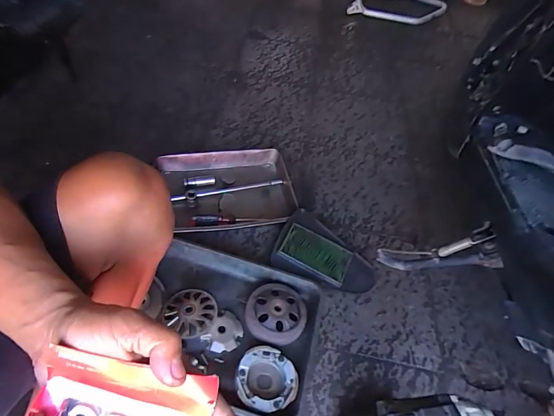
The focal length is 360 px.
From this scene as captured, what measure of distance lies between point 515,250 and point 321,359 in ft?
1.204

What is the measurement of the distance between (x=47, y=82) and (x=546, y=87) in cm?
115.6

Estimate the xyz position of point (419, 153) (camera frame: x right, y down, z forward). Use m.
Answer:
(0.409, -0.158, 1.092)

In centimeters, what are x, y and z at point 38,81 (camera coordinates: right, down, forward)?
(-66.5, -35.2, 93.9)

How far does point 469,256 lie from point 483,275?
27.9cm

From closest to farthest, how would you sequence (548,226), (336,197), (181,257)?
(548,226) < (181,257) < (336,197)

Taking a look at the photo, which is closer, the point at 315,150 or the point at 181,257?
the point at 181,257

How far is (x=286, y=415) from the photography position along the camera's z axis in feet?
1.942

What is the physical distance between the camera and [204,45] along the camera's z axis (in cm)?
134.8

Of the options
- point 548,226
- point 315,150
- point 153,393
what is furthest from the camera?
point 315,150

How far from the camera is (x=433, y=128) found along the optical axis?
1.153 m

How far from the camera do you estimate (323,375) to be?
2.187 ft

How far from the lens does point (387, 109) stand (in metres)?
1.210

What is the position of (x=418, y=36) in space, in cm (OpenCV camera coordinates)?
(58.8, -72.4, 158.6)

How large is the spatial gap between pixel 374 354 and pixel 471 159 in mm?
621

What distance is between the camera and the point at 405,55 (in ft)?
4.777

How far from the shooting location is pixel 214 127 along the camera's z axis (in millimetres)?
1047

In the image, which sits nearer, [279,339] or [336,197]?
[279,339]

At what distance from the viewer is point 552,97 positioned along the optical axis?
0.673 meters

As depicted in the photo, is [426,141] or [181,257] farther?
[426,141]

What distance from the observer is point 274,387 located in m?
0.633

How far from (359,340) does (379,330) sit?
1.93 inches

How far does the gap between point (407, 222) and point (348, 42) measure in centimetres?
89.4
